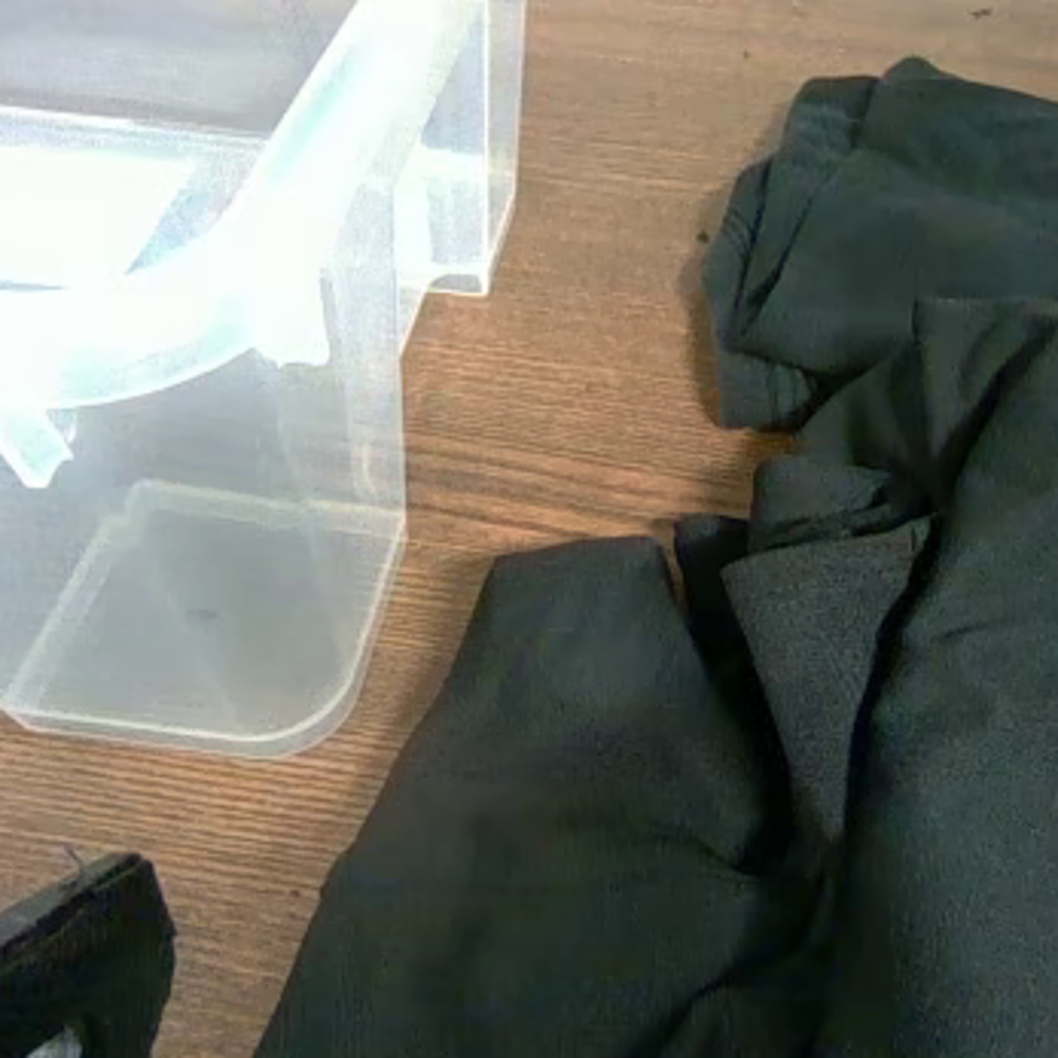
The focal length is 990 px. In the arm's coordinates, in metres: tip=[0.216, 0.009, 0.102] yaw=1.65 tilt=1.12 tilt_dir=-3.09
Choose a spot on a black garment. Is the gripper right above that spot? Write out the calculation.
Black garment: at (1044, 611)
Spot straight below the gripper: below the image
Offset right in the image ≈ 0.085 m
Offset up in the image ≈ 0.084 m
Image right, in the arm's axes = (cos(yaw), sin(yaw)) = (cos(1.65), sin(1.65)) = (-0.079, 0.997)
Image up, in the arm's axes = (-sin(yaw), cos(yaw)) = (-0.997, -0.079)
Move = offset right × image right + offset up × image up = 0.085 × (-0.079, 0.997) + 0.084 × (-0.997, -0.079) = (-0.090, 0.078) m
New position = tip + move = (0.216, 0.009) + (-0.090, 0.078) = (0.126, 0.087) m
Length of the move = √((-0.090)² + 0.078²) = 0.119 m
Lined up (within 0.02 m)? 0.119 ≥ 0.02, so no
